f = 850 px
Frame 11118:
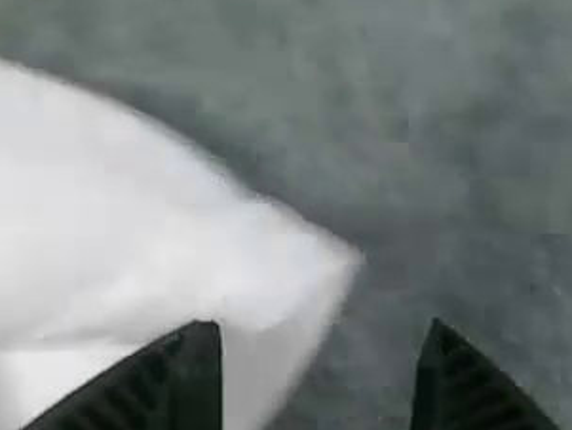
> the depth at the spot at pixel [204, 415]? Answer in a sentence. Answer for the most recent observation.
Relative to the camera, the spot at pixel [204, 415] sits at a depth of 4.8 in.
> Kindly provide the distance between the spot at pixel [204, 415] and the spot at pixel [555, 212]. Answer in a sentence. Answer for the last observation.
The 3D distance between the spot at pixel [204, 415] and the spot at pixel [555, 212] comes to 4.6 in.
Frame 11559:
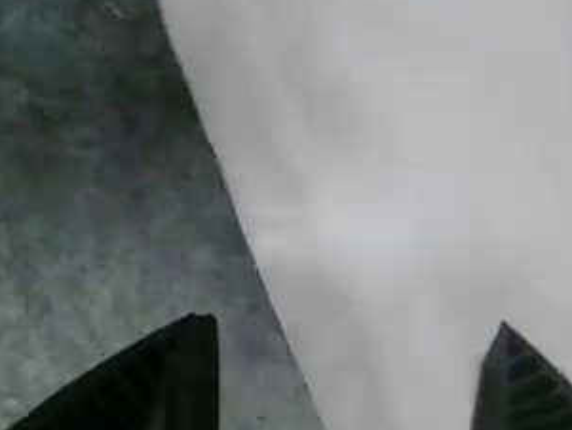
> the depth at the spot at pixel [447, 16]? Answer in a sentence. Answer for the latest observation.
The spot at pixel [447, 16] has a depth from the camera of 5.8 in.
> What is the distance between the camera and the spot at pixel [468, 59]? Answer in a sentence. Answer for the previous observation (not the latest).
The estimated depth of the spot at pixel [468, 59] from the camera is 7.7 in.
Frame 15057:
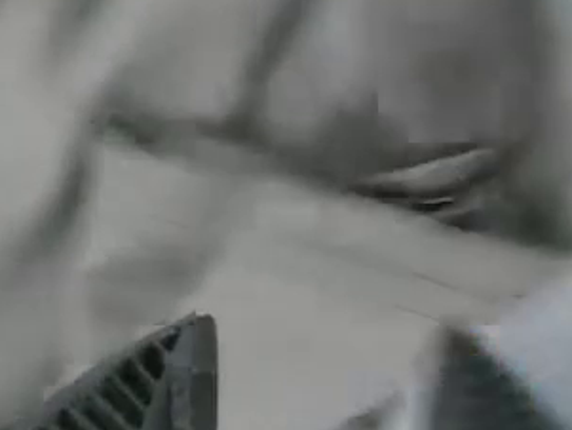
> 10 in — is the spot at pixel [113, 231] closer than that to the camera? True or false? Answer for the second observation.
True.
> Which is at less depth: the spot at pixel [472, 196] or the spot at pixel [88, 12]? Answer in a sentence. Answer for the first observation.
From the camera's viewpoint, the closer of the spot at pixel [472, 196] and the spot at pixel [88, 12] is the spot at pixel [88, 12].
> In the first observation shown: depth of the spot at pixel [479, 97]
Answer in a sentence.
The estimated depth of the spot at pixel [479, 97] from the camera is 7.8 in.
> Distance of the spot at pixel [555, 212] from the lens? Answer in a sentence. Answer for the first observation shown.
The scene depth at the spot at pixel [555, 212] is 8.1 in.
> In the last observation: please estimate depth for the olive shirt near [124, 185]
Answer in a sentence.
The scene depth at the olive shirt near [124, 185] is 8.7 in.
